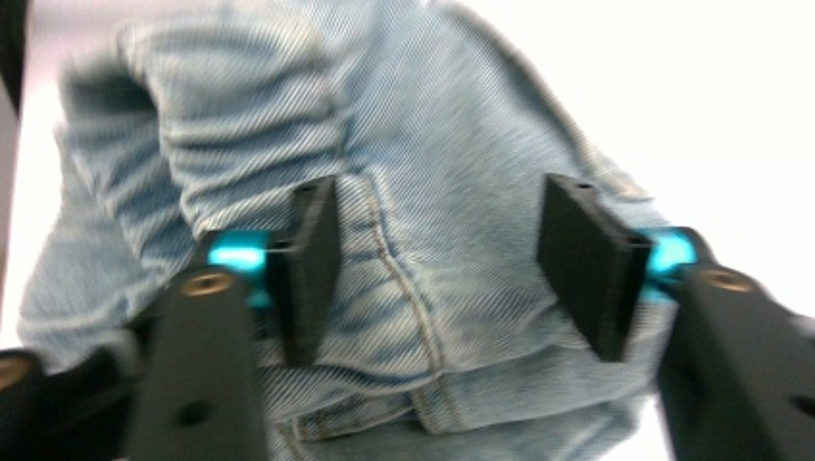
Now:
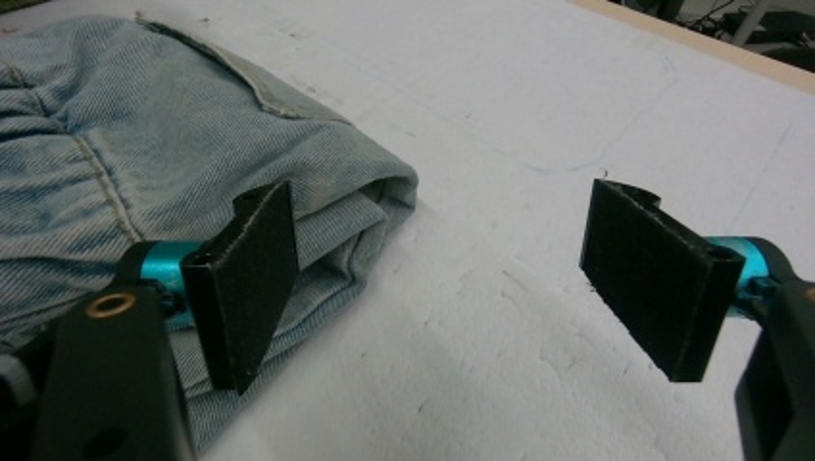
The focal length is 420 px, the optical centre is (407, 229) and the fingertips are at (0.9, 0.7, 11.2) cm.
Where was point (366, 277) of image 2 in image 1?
[637, 423]
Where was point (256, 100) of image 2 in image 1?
[577, 166]
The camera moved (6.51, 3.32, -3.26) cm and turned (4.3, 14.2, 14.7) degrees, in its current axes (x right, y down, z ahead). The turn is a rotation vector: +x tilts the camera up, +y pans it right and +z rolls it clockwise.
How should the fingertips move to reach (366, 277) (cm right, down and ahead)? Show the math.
Same point in image 1: (637, 423)
Lens distortion: small
With the camera's turn undone = (637, 423) rotated by (-4.3, -14.2, -14.7) degrees = (562, 391)
Shift in x = 562 − 366 = 196 px
Pixels from centre = 562 − 407 = 155 px
Depth = (focal length × move right − pixels from centre × move ahead) / shift = (420 × 6.51 − 155 × (-3.26)) / 196 = (2734.2 − (-505.3)) / 196 = 3239.5 / 196 = 16.5 cm
Right of the camera = (x − centre x) × depth / focal length = (366 − 407) × 16.5 / 420 = -1.6 cm
Down from the camera = (y − centre y) × depth / focal length = (277 − 229) × 16.5 / 420 = 1.9 cm
From the fingertips = (right, down, depth) − fingertips = (-1.6, 1.9, 16.5) − (0.9, 0.7, 11.2) = (-2.5, 1.2, 5.3) cm
Is that point where the fingertips would close? no
